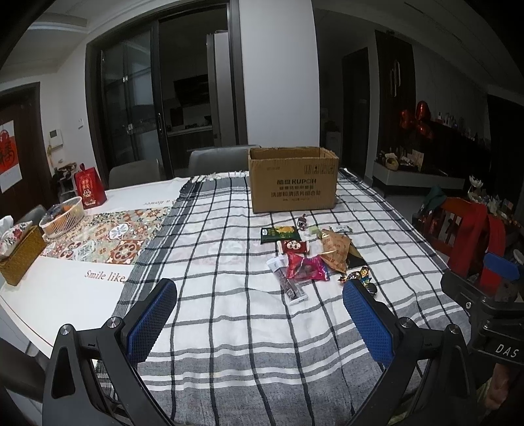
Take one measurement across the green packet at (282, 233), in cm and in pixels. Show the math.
Real size ≈ 8.8 cm
Edges: (260, 235), (298, 232)
Size in the image = √((298 − 260)² + (235 − 232)²) = 38 px
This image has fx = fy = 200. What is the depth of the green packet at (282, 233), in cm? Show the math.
Distance from the camera = focal length × real size / size in the image = 200 × 8.8 / 38 = 46.3 cm
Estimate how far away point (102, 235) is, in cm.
50.1
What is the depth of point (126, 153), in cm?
159.7
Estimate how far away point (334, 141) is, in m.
3.34
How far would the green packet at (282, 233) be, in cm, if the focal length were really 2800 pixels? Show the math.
Distance from the camera = focal length × real size / size in the image = 2800 × 8.8 / 38 = 648.4 cm
